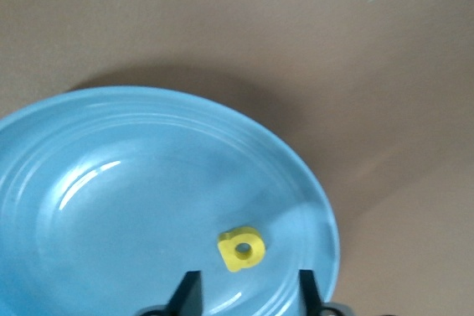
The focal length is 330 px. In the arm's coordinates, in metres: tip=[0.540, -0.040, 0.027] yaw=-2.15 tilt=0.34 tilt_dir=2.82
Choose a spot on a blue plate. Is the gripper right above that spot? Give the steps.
Blue plate: at (126, 179)
Going straight down, the gripper lands at: (248, 254)
Offset right in the image ~ -0.061 m
Offset up in the image ~ 0.050 m
Image right, in the arm's axes = (cos(yaw), sin(yaw)) = (cos(-2.15), sin(-2.15)) = (-0.547, -0.837)
Image up, in the arm's axes = (-sin(yaw), cos(yaw)) = (0.837, -0.547)
Move = offset right * image right + offset up * image up = -0.061 * (-0.547, -0.837) + 0.050 * (0.837, -0.547) = (0.075, 0.024) m
New position = tip + move = (0.540, -0.040) + (0.075, 0.024) = (0.615, -0.016) m
Distance to move = sqrt(0.075**2 + 0.024**2) = 0.079 m
Lined up (within 0.02 m)? 0.079 >= 0.02, so no
